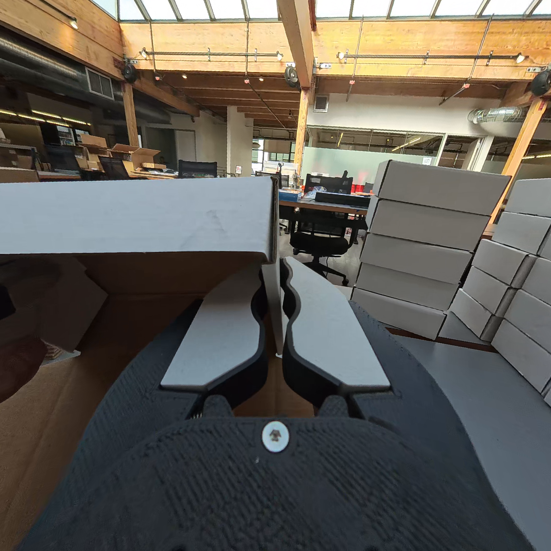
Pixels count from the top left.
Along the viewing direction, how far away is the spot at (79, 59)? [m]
4.869

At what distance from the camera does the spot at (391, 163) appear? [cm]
33.5

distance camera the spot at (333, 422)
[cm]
5.2

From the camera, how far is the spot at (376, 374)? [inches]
2.6

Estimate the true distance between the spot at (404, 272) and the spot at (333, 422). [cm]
40.4

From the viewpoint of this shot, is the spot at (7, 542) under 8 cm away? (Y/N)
N.

